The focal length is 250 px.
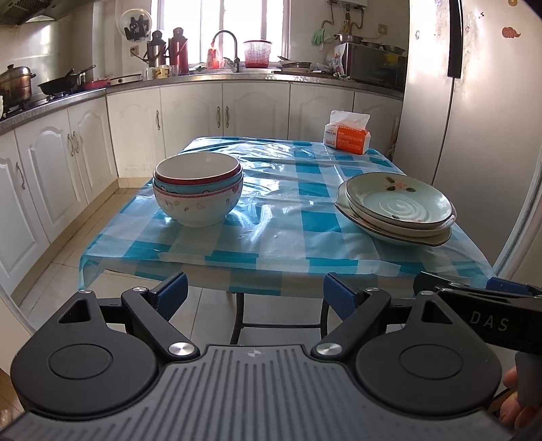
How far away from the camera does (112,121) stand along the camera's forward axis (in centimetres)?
137.1

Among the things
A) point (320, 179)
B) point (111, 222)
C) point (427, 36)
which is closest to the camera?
point (111, 222)

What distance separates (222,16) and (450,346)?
217.8cm

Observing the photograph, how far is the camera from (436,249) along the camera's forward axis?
298 millimetres

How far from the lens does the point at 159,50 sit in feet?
4.65

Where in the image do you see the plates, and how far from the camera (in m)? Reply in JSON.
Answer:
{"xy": [396, 207], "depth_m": 0.326}

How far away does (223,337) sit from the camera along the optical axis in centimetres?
76.4

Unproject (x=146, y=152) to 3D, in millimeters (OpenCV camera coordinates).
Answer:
(-728, -422, 1495)

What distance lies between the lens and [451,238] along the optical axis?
31.9 centimetres

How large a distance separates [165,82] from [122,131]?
440 mm

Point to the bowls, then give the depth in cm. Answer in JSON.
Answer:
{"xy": [198, 188], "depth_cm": 28.0}

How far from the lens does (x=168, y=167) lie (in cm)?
33.1

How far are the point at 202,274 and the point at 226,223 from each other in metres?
0.09

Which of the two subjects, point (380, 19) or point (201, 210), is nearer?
point (201, 210)

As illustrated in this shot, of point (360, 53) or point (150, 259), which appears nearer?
point (150, 259)

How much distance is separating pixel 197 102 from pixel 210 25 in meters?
0.84

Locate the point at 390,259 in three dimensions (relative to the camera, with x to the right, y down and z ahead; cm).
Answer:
(16.1, 5.1, 27.9)

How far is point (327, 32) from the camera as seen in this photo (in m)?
1.45

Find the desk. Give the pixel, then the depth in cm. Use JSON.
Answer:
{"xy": [271, 244], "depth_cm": 29.9}

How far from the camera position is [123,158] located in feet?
4.96
